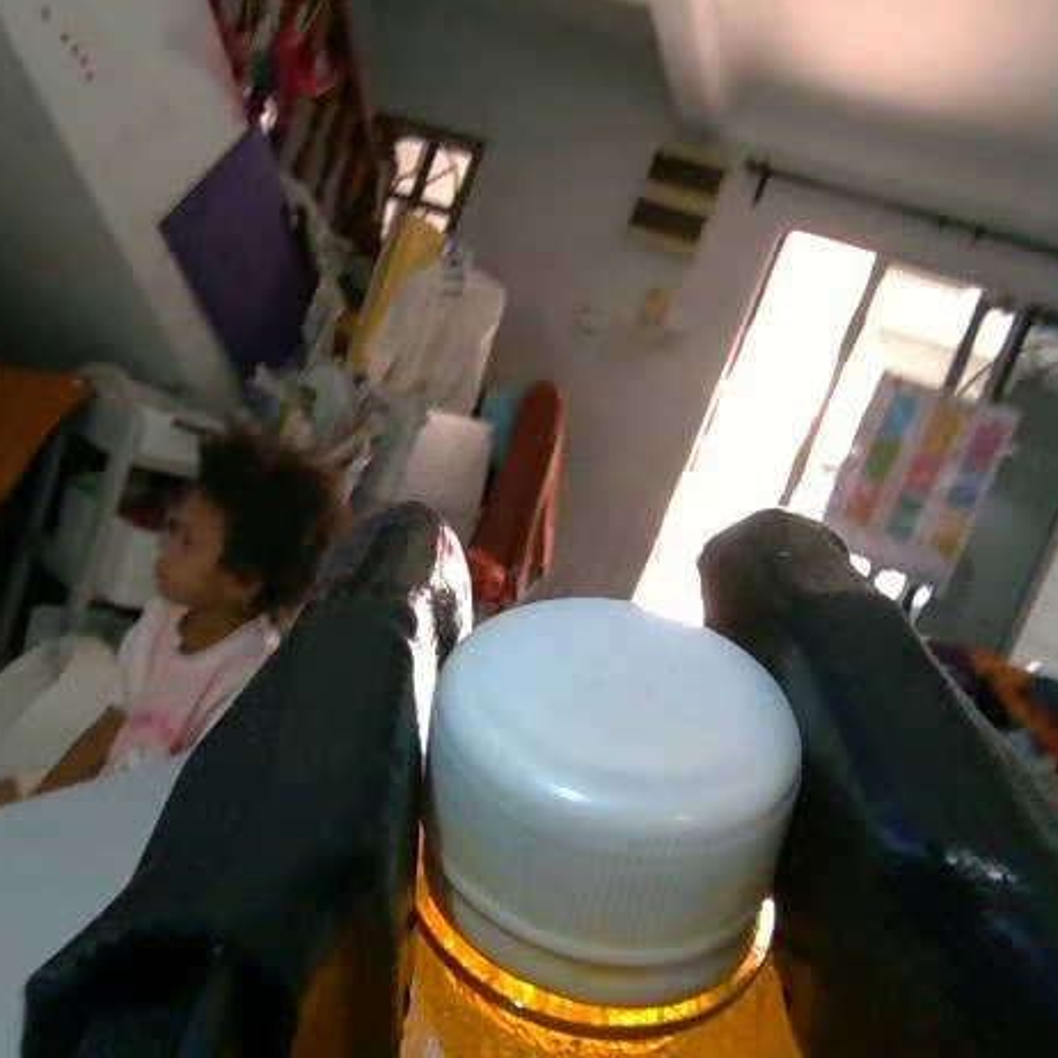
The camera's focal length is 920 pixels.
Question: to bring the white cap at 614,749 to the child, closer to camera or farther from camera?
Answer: farther

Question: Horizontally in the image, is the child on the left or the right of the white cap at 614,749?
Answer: left

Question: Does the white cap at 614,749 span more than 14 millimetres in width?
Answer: yes

